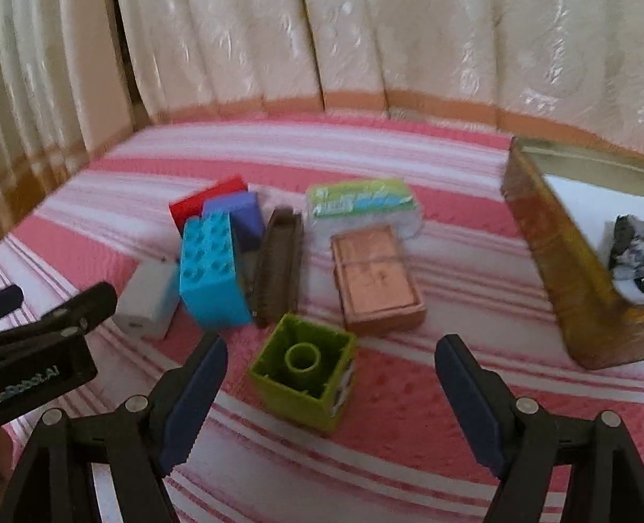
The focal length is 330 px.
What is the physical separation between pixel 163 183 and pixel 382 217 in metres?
0.267

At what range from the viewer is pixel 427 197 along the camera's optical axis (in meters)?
0.262

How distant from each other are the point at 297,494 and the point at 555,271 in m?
0.187

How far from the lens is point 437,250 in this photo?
213 millimetres

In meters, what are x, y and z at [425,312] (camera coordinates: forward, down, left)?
(0.159, 0.026, -0.053)

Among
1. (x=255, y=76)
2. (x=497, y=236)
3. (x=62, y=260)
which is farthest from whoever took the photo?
(x=255, y=76)

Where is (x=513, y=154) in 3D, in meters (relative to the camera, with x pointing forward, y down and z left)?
(0.225, -0.088, -0.159)

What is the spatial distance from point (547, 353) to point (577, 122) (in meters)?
0.357

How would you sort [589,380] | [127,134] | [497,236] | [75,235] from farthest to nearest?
1. [127,134]
2. [75,235]
3. [497,236]
4. [589,380]

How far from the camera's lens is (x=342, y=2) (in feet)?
0.992

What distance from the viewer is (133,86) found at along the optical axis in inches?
20.32

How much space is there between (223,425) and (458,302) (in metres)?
0.145

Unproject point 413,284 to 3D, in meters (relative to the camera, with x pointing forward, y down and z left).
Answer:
(0.169, 0.013, -0.049)

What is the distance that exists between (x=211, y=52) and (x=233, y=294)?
0.449 meters

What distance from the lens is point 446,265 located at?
7.95 inches

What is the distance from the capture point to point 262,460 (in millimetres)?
123

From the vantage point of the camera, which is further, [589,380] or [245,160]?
[245,160]

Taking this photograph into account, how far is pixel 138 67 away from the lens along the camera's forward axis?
47.1 cm

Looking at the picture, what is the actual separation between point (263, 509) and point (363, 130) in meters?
0.399

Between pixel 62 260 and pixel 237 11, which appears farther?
pixel 237 11

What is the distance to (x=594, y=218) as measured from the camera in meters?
0.210

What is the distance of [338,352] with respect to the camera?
12.4 cm

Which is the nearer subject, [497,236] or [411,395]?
[411,395]
